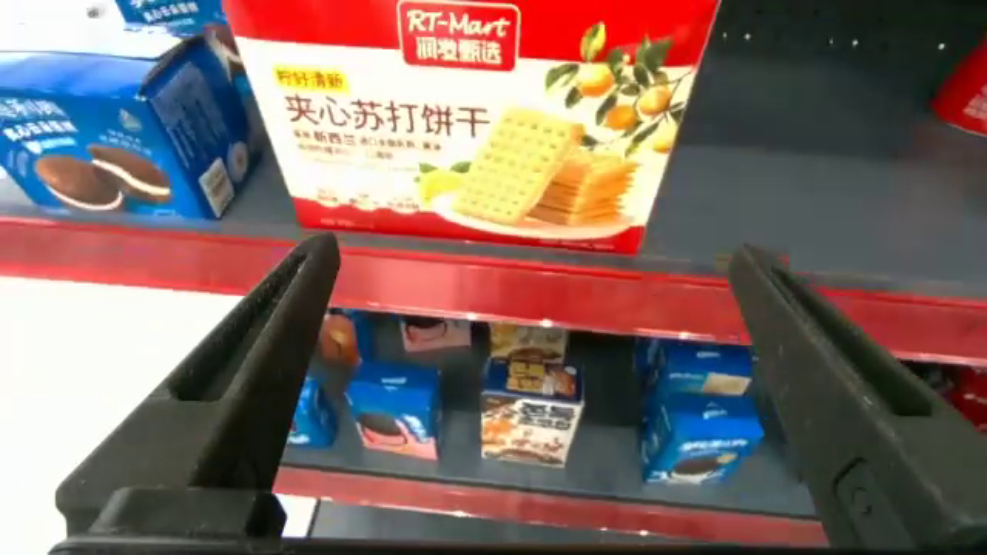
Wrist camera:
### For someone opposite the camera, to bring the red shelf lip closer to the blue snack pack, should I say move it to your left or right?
left

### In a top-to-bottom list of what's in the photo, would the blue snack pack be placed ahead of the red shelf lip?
no

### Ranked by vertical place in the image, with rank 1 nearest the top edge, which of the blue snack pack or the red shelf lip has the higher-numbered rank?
the blue snack pack

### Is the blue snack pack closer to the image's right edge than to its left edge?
yes

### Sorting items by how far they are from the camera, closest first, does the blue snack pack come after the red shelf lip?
yes

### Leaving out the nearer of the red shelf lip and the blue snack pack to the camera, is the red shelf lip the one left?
no

